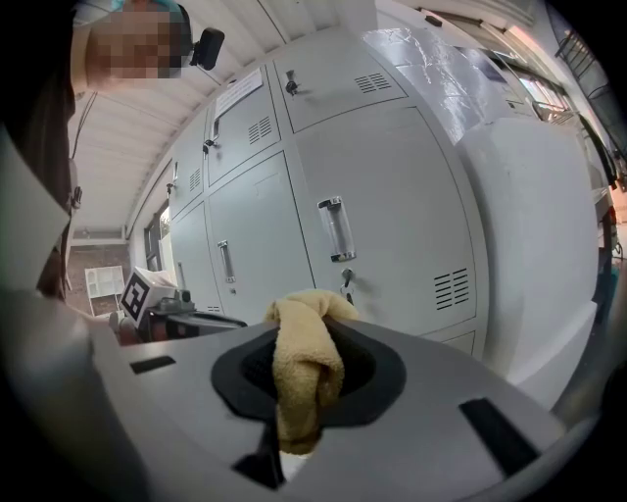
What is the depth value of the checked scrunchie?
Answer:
not visible
